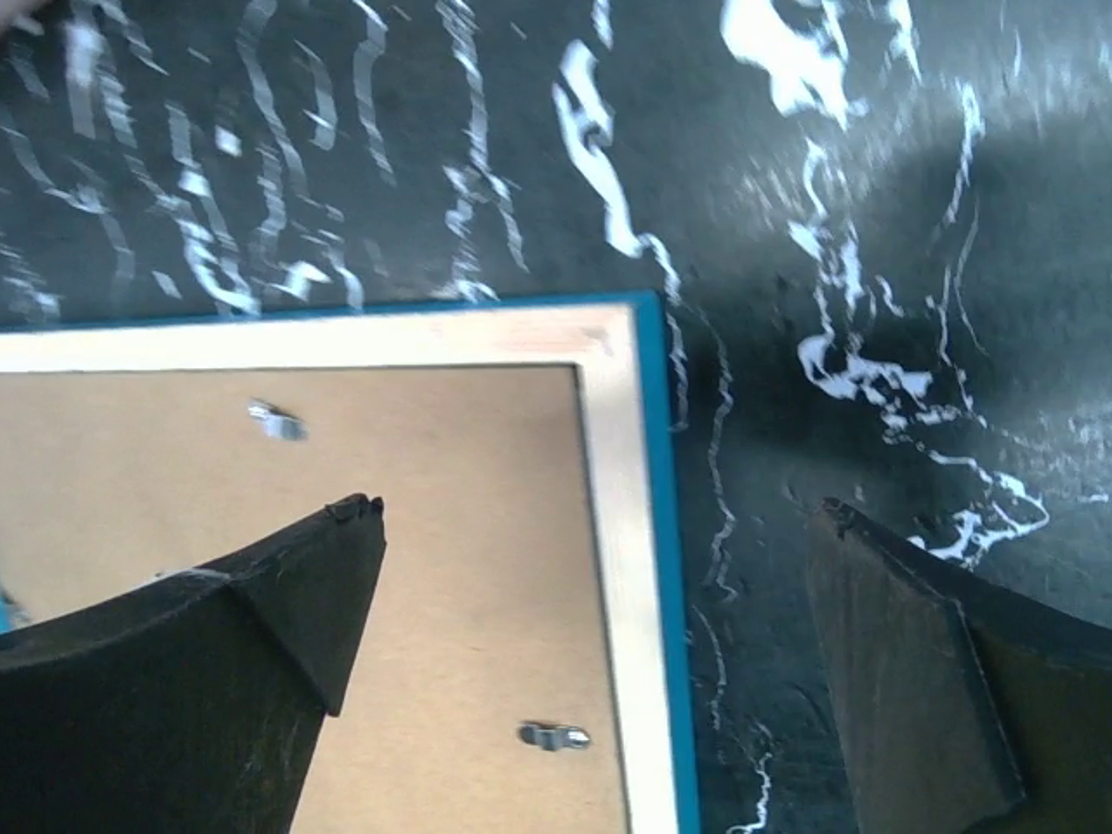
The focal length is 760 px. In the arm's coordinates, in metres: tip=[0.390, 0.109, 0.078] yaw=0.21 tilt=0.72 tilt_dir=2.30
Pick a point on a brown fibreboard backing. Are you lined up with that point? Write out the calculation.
Brown fibreboard backing: at (120, 469)
Going straight down, the gripper lands at: (673, 444)
Gap right in the picture ≈ -0.214 m
Gap up in the picture ≈ -0.033 m
Picture right, in the arm's axes = (cos(yaw), sin(yaw)) = (cos(0.21), sin(0.21)) = (0.978, 0.208)
Picture up, in the arm's axes = (-sin(yaw), cos(yaw)) = (-0.208, 0.978)
Move = gap right × picture right + gap up × picture up = -0.214 × (0.978, 0.208) + (-0.033) × (-0.208, 0.978) = (-0.202, -0.077) m
New position = tip + move = (0.390, 0.109) + (-0.202, -0.077) = (0.188, 0.032) m
Length of the move = √((-0.202)² + (-0.077)²) = 0.216 m
Lined up (within 0.02 m)? 0.216 ≥ 0.02, so no
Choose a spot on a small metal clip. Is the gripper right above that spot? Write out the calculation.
Small metal clip: at (551, 737)
Going straight down, the gripper lands at: (673, 444)
Gap right in the picture ≈ -0.039 m
Gap up in the picture ≈ -0.100 m
Picture right, in the arm's axes = (cos(yaw), sin(yaw)) = (cos(0.21), sin(0.21)) = (0.978, 0.208)
Picture up, in the arm's axes = (-sin(yaw), cos(yaw)) = (-0.208, 0.978)
Move = gap right × picture right + gap up × picture up = -0.039 × (0.978, 0.208) + (-0.100) × (-0.208, 0.978) = (-0.017, -0.106) m
New position = tip + move = (0.390, 0.109) + (-0.017, -0.106) = (0.373, 0.003) m
Length of the move = √((-0.017)² + (-0.106)²) = 0.107 m
Lined up (within 0.02 m)? 0.107 ≥ 0.02, so no
